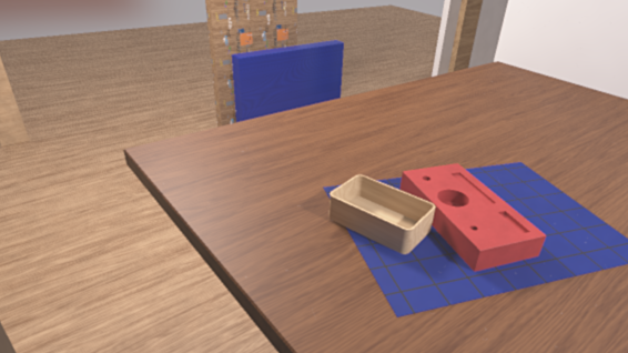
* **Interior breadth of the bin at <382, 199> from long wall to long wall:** 6 cm
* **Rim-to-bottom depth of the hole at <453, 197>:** 2 cm
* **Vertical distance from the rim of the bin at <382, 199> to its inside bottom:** 3 cm
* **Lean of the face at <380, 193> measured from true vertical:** 0 deg
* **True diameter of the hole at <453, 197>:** 4 cm
